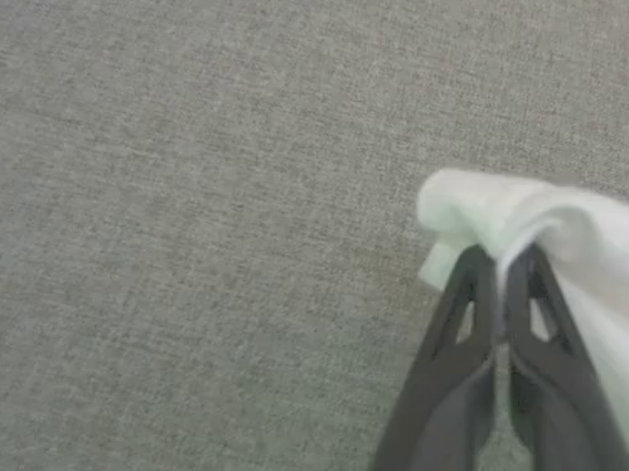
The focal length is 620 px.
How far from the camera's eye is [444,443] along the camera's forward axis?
6.7 centimetres

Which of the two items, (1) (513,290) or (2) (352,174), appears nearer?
(1) (513,290)

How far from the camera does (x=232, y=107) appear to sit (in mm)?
169

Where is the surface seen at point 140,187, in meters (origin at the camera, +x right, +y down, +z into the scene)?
(-0.040, -0.012, 0.160)

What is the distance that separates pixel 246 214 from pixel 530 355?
0.09m

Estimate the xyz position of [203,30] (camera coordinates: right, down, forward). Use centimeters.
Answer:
(-3.0, -5.7, 18.2)

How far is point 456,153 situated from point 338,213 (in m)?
0.04

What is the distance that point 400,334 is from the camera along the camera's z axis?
0.14 m

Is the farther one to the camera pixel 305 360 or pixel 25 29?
pixel 25 29

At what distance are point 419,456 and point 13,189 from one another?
130 mm

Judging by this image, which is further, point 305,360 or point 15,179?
point 15,179

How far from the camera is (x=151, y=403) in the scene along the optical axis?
0.14 m

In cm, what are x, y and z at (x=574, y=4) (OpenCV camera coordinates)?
(8.2, -7.6, 18.3)

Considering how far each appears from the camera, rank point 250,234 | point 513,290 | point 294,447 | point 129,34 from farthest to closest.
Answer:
point 129,34 > point 250,234 > point 294,447 > point 513,290

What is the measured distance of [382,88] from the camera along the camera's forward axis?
0.17 meters

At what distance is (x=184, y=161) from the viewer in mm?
163

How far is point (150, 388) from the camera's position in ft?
0.46

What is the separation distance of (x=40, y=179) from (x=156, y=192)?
27 millimetres

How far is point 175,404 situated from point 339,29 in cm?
10.9

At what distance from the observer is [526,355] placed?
7.5cm

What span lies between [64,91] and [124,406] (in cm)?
8.4

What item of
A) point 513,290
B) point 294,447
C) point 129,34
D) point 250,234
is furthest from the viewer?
point 129,34

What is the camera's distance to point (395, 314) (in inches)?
5.59
